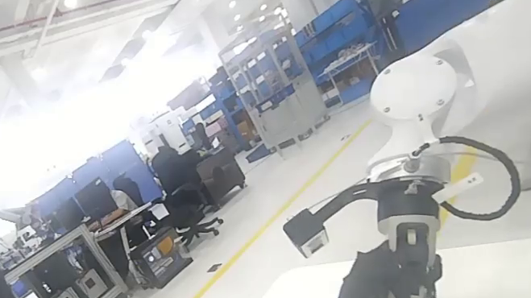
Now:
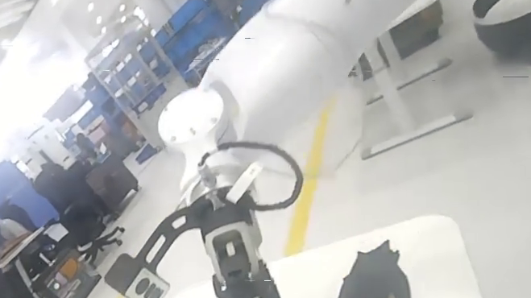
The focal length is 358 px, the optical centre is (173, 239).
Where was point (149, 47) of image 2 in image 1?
[285, 47]
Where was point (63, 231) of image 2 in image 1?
[164, 212]
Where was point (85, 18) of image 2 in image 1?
[224, 15]
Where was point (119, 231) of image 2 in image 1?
[217, 222]
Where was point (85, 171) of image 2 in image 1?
[196, 160]
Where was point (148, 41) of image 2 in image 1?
[286, 40]
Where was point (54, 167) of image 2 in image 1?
[170, 151]
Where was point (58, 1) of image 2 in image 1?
out of view
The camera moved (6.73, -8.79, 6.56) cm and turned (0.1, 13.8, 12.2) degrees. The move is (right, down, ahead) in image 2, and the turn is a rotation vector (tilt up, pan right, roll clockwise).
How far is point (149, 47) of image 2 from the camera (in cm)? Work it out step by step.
Match in image 1: (285, 47)
Lens distortion: small
Without the rotation = (285, 47) rotated by (-0.1, -13.8, -12.2) degrees = (155, 44)
Parallax in x = 155 - 149 = 6 px, too small to triangulate
Estimated depth ≈ 567.3 cm
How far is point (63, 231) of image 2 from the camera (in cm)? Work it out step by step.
Match in image 1: (164, 212)
Lens distortion: small
Without the rotation = (164, 212) rotated by (-0.1, -13.8, -12.2) degrees = (70, 224)
Parallax in x = 70 - 63 = 7 px, too small to triangulate
Estimated depth ≈ 407.6 cm
